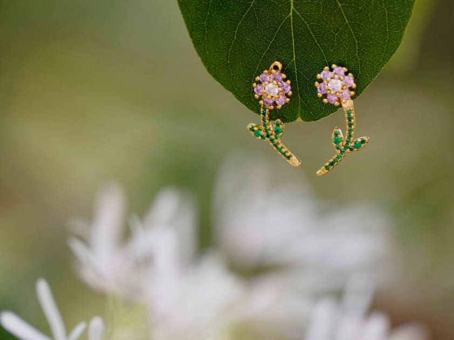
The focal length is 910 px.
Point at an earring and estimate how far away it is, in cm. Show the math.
Position in the image: (337, 97)
Opposite edges: (334, 64), (343, 158)
Size in the image = sqrt((343 - 334)**2 + (158 - 64)**2) = 94 px
True size ~ 2.0 cm
Depth = focal length * true size / size in the image = 910 * 2.0 / 94 = 19.4 cm
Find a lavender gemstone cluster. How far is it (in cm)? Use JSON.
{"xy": [334, 84], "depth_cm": 18.9}
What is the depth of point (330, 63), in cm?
18.8
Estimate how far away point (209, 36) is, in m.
0.19
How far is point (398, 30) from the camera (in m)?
0.18
